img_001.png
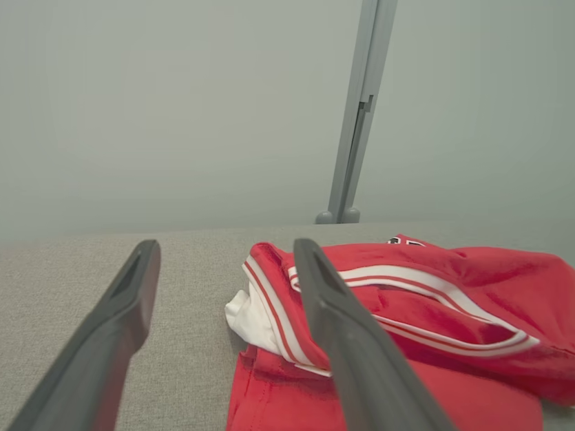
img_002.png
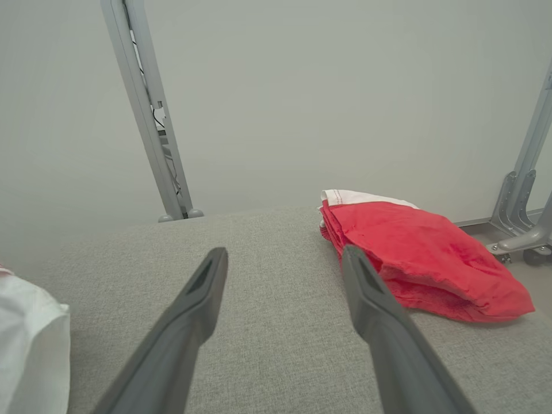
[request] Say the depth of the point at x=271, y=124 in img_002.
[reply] 0.688 m
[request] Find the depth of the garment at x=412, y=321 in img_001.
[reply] 0.270 m
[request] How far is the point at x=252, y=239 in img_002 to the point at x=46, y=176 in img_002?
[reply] 0.575 m
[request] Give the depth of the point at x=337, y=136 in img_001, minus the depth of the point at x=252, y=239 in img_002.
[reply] 0.401 m
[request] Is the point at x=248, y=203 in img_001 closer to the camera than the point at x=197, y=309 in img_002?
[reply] no
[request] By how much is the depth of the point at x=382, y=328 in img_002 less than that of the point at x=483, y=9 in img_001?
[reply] 0.640 m
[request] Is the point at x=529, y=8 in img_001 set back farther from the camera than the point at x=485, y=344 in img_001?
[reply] yes
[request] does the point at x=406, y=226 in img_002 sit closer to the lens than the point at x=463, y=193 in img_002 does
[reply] yes
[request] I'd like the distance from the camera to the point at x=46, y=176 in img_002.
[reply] 0.645 m
